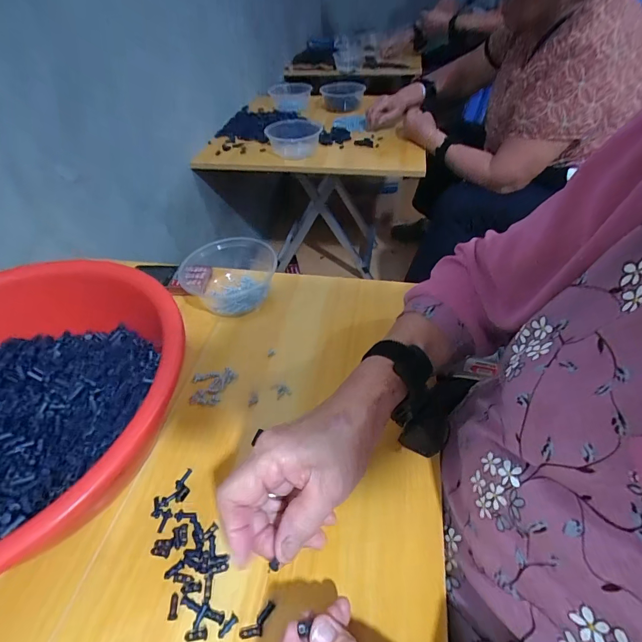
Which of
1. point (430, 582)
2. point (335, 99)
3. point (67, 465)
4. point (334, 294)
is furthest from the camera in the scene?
point (335, 99)

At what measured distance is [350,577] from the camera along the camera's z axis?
0.307 metres

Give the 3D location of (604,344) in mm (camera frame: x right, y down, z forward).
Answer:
(164, 14, 211)

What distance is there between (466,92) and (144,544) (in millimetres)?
1324

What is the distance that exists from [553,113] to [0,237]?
3.260 feet

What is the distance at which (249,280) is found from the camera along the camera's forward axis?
0.576 meters

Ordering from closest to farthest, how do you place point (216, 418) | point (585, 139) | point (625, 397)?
point (625, 397) < point (216, 418) < point (585, 139)

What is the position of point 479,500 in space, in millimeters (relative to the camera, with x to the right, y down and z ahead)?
(124, 140, 285)

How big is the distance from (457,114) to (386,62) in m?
0.435

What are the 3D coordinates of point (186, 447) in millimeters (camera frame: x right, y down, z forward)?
(-145, 136, 391)

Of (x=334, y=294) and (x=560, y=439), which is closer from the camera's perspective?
(x=560, y=439)

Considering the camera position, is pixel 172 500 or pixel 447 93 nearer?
pixel 172 500

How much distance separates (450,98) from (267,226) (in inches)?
31.73

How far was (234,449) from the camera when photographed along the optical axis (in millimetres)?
387

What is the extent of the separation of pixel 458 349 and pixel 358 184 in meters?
1.180

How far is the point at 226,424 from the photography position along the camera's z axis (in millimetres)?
405

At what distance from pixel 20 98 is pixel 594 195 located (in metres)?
0.675

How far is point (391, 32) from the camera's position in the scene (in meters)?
1.579

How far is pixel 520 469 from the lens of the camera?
25.7 cm

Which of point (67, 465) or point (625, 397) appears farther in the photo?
point (67, 465)

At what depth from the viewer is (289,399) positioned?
17.00 inches

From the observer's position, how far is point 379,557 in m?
0.319

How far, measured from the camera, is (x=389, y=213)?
1.531 metres
